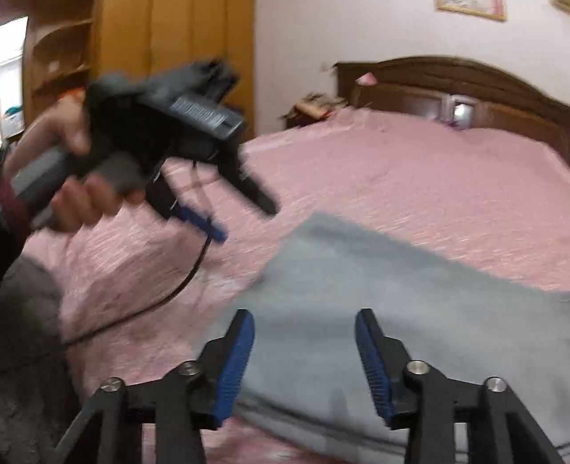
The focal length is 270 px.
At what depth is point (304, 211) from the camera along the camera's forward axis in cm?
41.1

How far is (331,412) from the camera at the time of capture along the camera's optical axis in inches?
5.40

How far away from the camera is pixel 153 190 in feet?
0.792

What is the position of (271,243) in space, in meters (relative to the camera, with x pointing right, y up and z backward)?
(-0.016, -0.014, -0.336)

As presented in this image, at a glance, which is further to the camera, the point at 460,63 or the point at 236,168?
the point at 460,63

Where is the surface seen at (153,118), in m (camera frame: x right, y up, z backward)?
(-0.091, 0.077, -0.159)

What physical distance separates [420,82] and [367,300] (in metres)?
1.817

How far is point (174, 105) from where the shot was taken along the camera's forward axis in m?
0.154

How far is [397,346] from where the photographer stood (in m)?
0.088

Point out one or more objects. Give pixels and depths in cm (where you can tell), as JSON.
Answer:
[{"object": "grey pants", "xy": [431, 320], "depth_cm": 19.0}, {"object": "dark wooden headboard", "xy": [462, 89]}, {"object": "wooden wardrobe", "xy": [151, 36]}, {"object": "pink bedspread", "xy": [440, 196]}]

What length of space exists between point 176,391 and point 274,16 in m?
2.464

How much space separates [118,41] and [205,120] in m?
1.745

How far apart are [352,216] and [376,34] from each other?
72.11 inches

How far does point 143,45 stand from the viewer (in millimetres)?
1260

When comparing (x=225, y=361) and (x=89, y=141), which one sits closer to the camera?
(x=225, y=361)

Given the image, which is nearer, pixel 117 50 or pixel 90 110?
pixel 90 110

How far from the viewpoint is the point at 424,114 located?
1.508 metres

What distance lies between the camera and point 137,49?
1240 millimetres
